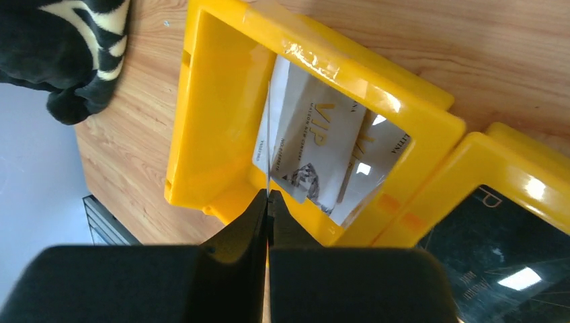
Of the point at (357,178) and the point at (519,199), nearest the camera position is the point at (519,199).
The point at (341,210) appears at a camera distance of 17.8 centimeters.
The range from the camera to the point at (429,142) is 8.5 centimeters.
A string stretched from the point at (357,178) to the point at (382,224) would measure 6.4 centimeters.
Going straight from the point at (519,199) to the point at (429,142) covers 2.7 centimeters.
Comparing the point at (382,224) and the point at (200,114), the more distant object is the point at (200,114).
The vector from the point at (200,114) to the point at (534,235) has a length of 16.7 centimeters.
